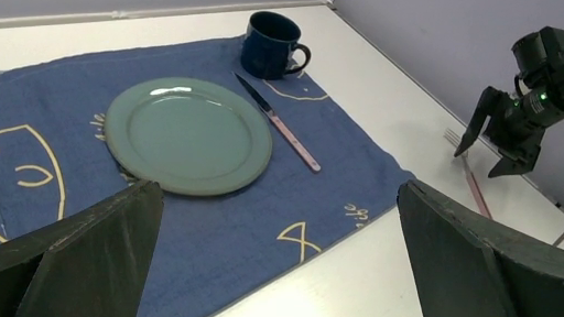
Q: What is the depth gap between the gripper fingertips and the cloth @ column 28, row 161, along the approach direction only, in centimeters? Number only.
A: 19.5
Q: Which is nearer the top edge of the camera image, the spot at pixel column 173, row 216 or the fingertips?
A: the fingertips
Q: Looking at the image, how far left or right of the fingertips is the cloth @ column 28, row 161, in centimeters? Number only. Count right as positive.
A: -29.0
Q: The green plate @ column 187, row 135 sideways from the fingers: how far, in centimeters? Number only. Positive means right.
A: -13.9
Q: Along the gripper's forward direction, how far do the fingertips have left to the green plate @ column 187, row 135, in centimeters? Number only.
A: 28.2
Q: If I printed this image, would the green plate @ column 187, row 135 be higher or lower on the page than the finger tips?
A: higher
